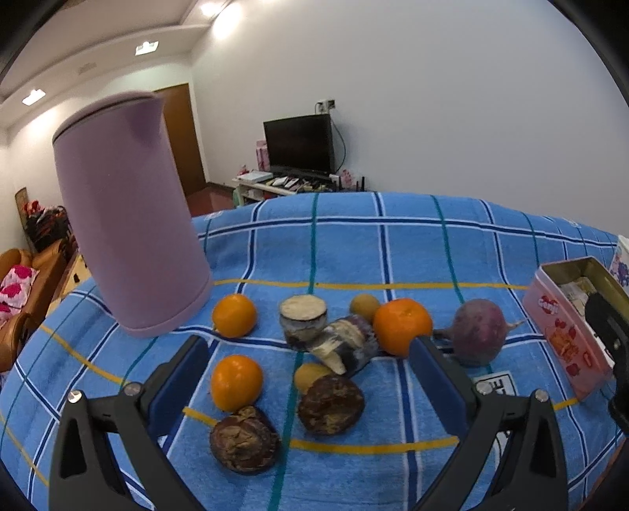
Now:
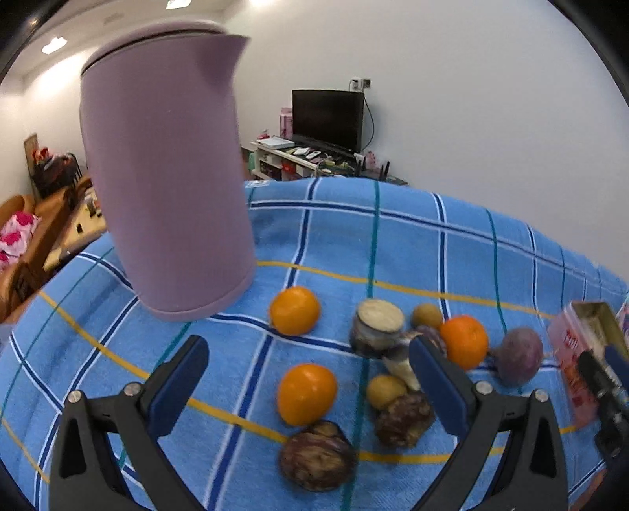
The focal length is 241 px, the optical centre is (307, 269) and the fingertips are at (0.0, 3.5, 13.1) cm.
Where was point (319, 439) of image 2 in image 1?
[239, 420]
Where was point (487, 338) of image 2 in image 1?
[430, 317]
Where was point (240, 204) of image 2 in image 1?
[191, 236]
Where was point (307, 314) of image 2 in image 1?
[241, 316]
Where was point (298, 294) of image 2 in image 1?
[234, 300]
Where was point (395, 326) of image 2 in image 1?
[313, 315]
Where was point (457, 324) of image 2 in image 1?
[388, 308]
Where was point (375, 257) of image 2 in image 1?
[315, 261]
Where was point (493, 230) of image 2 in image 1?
[440, 214]
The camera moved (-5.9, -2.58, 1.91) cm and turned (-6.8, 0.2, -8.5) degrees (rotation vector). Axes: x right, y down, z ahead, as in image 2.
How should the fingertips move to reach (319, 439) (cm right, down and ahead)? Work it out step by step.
In image 1: (239, 420)
Lens distortion: too large to triangulate
Depth by eye ≈ 10.8 cm
Right of the camera ≈ 0.6 cm
Down from the camera ≈ 9.4 cm
From the fingertips = (right, down, depth) − fingertips = (0.6, 9.4, 10.8) − (0.0, 3.5, 13.1) = (0.6, 5.9, -2.3) cm
Is that point where the fingertips would close? no
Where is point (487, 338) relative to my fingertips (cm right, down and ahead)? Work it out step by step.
In image 1: (430, 317)
Lens distortion: too large to triangulate
Depth by eye ≈ 14.9 cm
Right of the camera ≈ 14.6 cm
Down from the camera ≈ 5.6 cm
From the fingertips = (right, down, depth) − fingertips = (14.6, 5.6, 14.9) − (0.0, 3.5, 13.1) = (14.6, 2.1, 1.8) cm
Is that point where the fingertips would close? no
